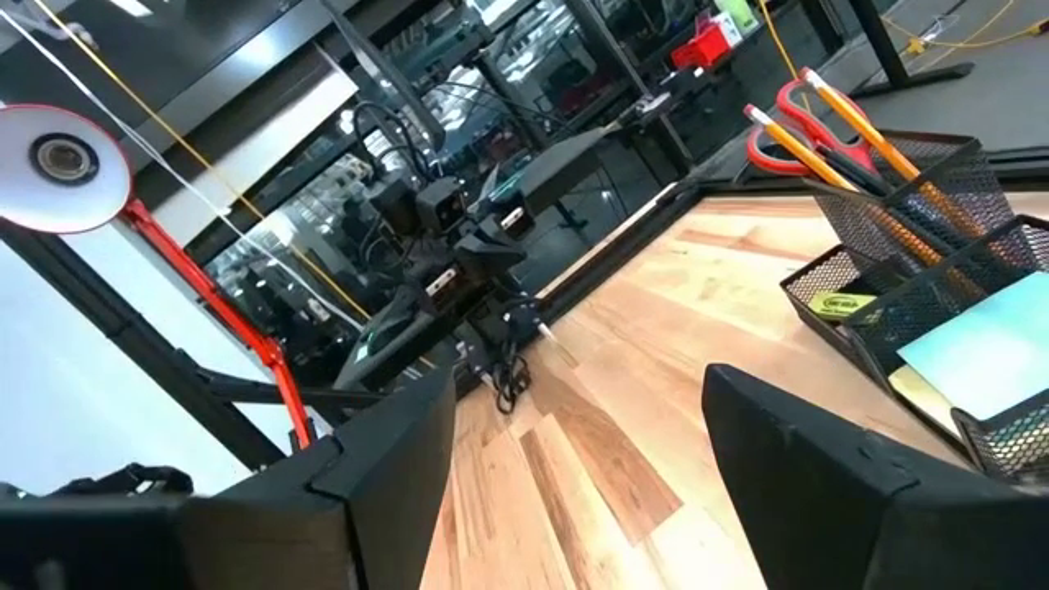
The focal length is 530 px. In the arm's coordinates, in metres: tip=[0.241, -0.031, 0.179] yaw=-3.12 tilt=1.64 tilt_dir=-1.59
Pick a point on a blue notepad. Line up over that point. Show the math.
Blue notepad: at (980, 358)
Where the gripper would land: below the image
Gap right in the image ≈ 0.133 m
Gap up in the image ≈ 0.138 m
Image right, in the arm's axes = (cos(yaw), sin(yaw)) = (cos(-3.12), sin(-3.12)) = (-1.000, -0.022)
Image up, in the arm's axes = (-sin(yaw), cos(yaw)) = (0.022, -1.000)
Move = gap right · image right + gap up · image up = 0.133 · (-1.000, -0.022) + 0.138 · (0.022, -1.000) = (-0.130, -0.141) m
Goal = tip + move = (0.241, -0.031) + (-0.130, -0.141) = (0.111, -0.172) m
Length of the move = √((-0.130)² + (-0.141)²) = 0.192 m
Lined up before moving (within 0.02 m)? 0.192 ≥ 0.02, so no
